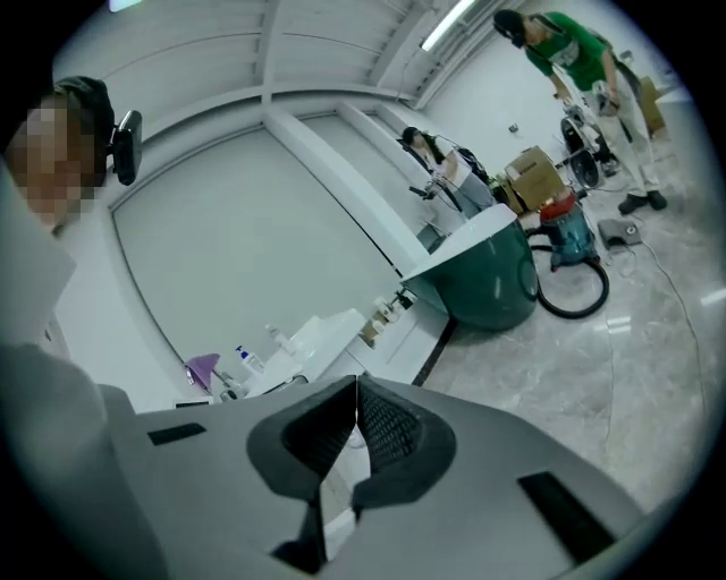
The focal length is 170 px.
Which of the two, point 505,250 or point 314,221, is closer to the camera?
point 505,250

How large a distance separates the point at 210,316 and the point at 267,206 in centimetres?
80.6

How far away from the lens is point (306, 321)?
1021 millimetres

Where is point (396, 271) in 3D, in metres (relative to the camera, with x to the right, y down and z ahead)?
(0.298, -0.174, 1.394)

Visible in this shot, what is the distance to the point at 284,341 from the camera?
689 mm

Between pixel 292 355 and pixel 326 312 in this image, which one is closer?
pixel 292 355

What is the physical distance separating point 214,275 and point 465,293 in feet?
4.359

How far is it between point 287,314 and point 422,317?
871mm

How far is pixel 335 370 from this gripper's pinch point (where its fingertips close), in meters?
0.318

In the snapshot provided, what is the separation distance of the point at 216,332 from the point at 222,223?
2.257 feet

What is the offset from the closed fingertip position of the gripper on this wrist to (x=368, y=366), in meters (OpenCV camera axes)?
(0.027, 0.142, 0.323)

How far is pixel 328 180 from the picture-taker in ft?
3.962

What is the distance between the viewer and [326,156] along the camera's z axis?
44.37 inches

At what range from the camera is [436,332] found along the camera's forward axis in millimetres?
1143

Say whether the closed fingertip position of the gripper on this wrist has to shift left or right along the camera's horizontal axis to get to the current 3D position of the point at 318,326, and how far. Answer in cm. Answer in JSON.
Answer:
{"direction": "left", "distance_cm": 19.5}

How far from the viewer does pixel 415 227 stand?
5.277 feet

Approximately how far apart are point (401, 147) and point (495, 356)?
2097 mm

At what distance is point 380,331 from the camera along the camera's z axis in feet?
3.551

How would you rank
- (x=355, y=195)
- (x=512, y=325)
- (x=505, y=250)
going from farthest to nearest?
(x=355, y=195), (x=512, y=325), (x=505, y=250)

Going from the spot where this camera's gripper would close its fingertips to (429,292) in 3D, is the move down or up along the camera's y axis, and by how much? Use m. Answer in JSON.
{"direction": "up", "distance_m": 0.051}

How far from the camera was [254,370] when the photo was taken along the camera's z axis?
602 mm

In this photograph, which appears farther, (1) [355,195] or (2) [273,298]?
(1) [355,195]

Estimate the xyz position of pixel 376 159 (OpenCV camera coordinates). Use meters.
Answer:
(0.173, -1.474, 1.610)

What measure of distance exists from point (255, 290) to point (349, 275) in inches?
24.46

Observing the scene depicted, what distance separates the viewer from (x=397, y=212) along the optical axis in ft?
5.082

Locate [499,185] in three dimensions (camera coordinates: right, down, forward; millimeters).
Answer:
(1744, -1346, 1585)

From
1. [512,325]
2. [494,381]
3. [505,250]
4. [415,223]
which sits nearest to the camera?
[505,250]
